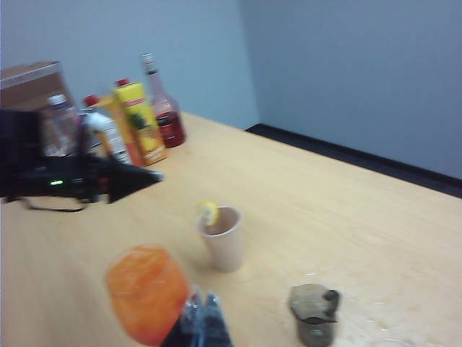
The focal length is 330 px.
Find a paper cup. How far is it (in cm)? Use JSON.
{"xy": [221, 238], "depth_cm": 51.0}
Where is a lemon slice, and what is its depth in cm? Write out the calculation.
Location: (207, 207)
Edges: (204, 201), (215, 223)
Span in the image = √((215 - 204)² + (223 - 201)²) = 25 px
Real span ≈ 4.2 cm
Depth = focal length · real span / span in the image = 330 · 4.2 / 25 = 55.4 cm
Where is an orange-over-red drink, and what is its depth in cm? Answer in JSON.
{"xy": [146, 285], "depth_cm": 30.5}
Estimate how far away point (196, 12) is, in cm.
214.1
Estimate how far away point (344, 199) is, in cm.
67.5
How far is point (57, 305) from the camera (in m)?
0.57
